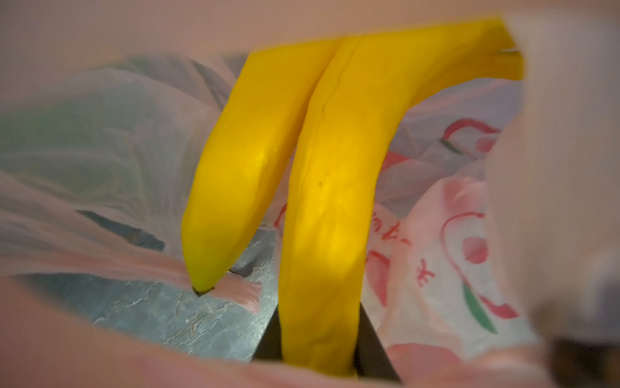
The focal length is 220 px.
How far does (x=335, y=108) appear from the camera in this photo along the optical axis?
65 mm

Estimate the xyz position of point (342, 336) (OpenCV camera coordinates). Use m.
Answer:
(0.009, 0.039, 0.063)

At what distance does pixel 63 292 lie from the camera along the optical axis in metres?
0.179

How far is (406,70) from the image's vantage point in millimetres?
70

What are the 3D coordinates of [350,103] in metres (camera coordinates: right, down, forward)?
(0.011, -0.025, 0.066)

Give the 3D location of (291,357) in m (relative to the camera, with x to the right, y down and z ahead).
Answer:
(-0.006, 0.045, 0.064)

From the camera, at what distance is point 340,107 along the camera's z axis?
0.066 meters

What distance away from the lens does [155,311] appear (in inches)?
7.32

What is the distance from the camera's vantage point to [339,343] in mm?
63

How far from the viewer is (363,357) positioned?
6.4 centimetres

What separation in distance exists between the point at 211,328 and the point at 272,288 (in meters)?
0.061

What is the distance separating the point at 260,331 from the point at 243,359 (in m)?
0.026

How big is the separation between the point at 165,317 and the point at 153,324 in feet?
0.033

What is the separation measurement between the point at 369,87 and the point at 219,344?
0.730ft

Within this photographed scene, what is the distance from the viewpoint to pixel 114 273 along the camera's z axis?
18.3 cm

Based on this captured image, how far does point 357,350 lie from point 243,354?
172 mm

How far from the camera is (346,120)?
0.065 meters
